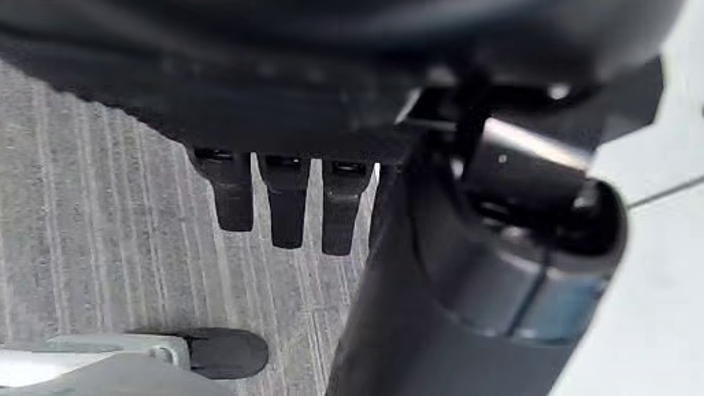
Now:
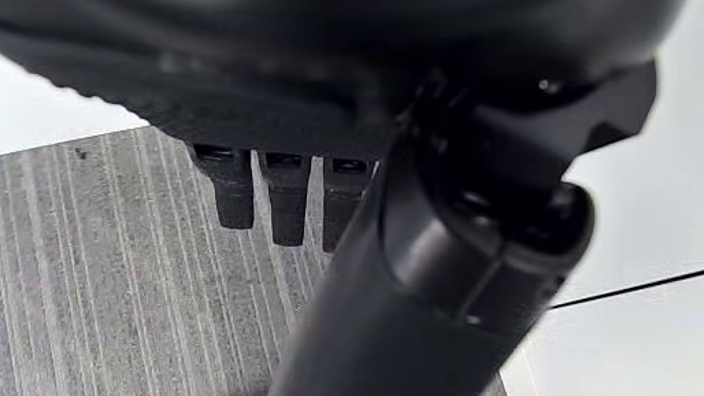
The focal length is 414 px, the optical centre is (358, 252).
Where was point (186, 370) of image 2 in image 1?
[104, 299]
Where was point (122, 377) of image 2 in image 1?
[26, 295]
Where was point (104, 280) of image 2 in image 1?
[16, 191]
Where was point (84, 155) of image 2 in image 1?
hidden
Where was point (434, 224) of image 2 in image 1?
moved
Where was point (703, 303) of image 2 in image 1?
hidden
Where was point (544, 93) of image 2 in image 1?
on the gripper
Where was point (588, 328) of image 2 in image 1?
hidden
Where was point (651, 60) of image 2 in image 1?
on the gripper
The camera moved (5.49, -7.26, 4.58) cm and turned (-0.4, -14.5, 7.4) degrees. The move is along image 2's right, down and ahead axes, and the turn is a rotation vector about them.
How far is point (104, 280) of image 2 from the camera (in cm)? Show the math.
Same point in image 1: (16, 191)
Lens distortion: small
Without the rotation = (16, 191) rotated by (0.4, 14.5, -7.4) degrees = (160, 229)
Shift in x = 160 - 104 = 56 px
Pixels from centre = 160 - 358 = -198 px
Depth = (focal length × move right - pixels from centre × move ahead) / shift = (414 × 5.49 - (-198) × 4.58) / 56 = (2272.86 - (-906.84)) / 56 = 3179.7 / 56 = 56.8 cm
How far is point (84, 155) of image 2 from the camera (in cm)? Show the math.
Same point in image 1: hidden, so can't triangulate
Depth ≈ 59.6 cm
